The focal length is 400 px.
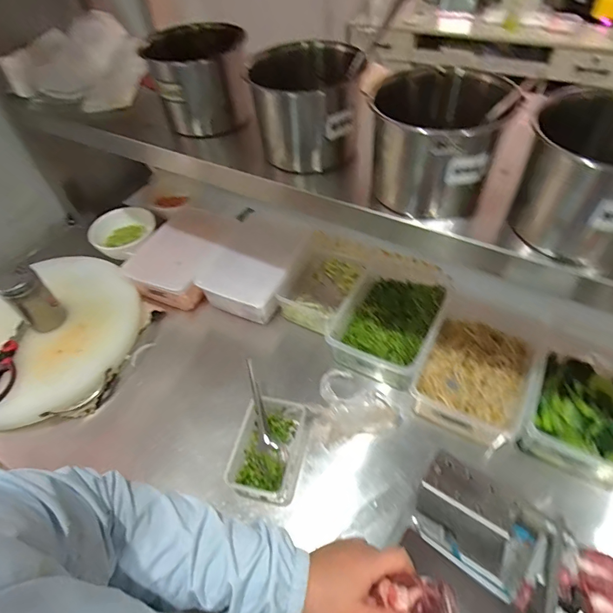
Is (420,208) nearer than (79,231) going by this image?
Yes

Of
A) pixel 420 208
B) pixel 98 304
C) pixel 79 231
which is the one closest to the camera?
pixel 420 208

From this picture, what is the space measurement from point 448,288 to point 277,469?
1.351 feet

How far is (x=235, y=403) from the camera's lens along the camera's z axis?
0.657 meters

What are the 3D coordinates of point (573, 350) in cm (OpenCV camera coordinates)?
(44.9, 7.3, 68.0)

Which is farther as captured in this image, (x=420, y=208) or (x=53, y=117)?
(x=53, y=117)

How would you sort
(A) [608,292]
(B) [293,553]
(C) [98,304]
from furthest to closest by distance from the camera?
(C) [98,304] > (A) [608,292] > (B) [293,553]

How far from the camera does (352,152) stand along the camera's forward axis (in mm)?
563

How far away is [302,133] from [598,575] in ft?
2.122

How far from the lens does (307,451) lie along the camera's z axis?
60.7 cm

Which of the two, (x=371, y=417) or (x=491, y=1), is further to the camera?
(x=491, y=1)

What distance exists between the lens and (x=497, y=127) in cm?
39.9

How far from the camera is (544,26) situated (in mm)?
1736

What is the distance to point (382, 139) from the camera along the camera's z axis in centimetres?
45.1

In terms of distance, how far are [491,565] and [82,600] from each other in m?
0.419

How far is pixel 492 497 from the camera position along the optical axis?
0.473m

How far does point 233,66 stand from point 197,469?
23.09 inches

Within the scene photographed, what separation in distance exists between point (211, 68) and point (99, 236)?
0.504 meters

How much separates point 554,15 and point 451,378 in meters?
1.880

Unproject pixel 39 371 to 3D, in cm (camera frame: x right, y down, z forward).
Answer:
(-45.0, 11.0, 68.1)

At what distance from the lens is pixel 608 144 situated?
41.3cm

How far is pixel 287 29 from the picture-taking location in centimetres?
147.7

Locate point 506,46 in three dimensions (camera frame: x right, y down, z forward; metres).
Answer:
(0.927, -1.208, 1.876)
